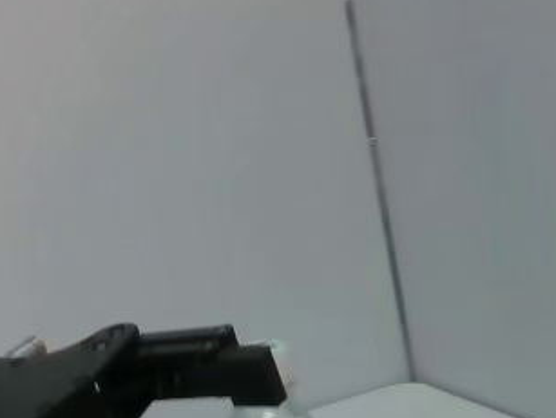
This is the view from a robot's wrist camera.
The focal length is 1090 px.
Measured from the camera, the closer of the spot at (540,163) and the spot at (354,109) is the spot at (540,163).
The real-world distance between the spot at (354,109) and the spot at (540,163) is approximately 251 mm.
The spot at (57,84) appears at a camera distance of 884 mm.
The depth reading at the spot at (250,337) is 956 mm.
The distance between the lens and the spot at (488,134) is 809 mm.
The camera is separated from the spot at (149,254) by 920 mm.
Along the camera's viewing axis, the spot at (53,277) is 894 mm out.
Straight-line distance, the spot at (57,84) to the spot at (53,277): 152 mm.
